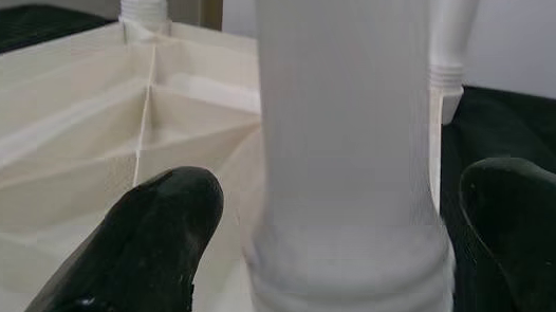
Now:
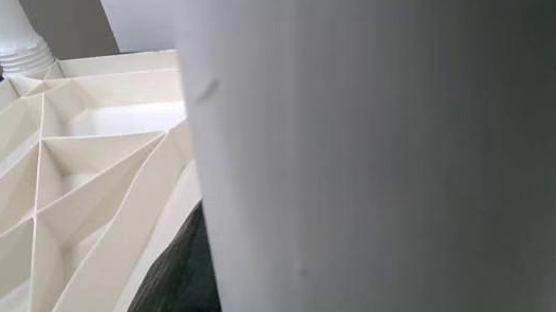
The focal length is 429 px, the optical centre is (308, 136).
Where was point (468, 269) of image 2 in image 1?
out of view
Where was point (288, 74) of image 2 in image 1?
out of view
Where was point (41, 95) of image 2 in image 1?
[152, 46]
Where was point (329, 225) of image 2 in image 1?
out of view
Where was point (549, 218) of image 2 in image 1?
out of view
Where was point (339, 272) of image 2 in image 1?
out of view
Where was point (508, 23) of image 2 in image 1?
out of view
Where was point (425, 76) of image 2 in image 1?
out of view
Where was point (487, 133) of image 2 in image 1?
out of view
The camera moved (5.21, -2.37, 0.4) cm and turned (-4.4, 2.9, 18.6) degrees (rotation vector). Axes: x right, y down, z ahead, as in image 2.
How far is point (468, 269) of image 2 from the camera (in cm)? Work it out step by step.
In image 1: out of view, so can't triangulate
Depth by eye: about 5.5 cm
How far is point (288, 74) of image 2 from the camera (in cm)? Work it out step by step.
In image 1: out of view, so can't triangulate
Depth by eye: about 4.9 cm
